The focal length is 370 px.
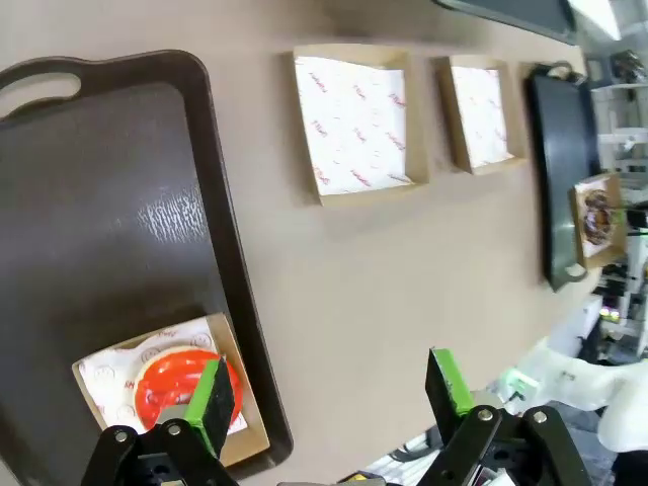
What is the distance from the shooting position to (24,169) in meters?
0.21

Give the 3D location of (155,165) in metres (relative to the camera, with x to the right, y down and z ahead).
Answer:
(-0.132, -0.065, 0.264)

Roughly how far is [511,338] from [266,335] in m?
0.42

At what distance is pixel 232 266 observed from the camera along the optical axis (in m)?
0.29

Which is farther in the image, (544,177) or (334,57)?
(544,177)

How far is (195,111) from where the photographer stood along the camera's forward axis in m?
0.27

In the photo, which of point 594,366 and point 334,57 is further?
point 594,366

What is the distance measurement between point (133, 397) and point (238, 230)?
0.520 ft

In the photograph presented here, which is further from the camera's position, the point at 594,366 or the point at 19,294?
the point at 594,366

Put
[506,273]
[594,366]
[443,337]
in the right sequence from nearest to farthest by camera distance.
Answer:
[443,337]
[506,273]
[594,366]

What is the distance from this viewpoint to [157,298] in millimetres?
277

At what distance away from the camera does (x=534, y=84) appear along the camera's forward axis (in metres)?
0.47

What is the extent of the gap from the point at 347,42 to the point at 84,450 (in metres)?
0.47

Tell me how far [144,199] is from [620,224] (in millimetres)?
666

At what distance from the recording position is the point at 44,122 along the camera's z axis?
215 mm

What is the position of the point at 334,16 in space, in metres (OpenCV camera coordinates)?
(0.011, -0.233, 0.319)

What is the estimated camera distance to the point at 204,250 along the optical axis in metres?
0.29

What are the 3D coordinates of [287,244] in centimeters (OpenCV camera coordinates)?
(-3.3, -0.3, 32.9)

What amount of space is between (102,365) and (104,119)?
0.620ft

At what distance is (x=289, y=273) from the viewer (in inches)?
13.13

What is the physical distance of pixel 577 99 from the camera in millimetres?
572

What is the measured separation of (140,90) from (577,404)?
0.98m

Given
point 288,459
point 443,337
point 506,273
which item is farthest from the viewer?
point 506,273
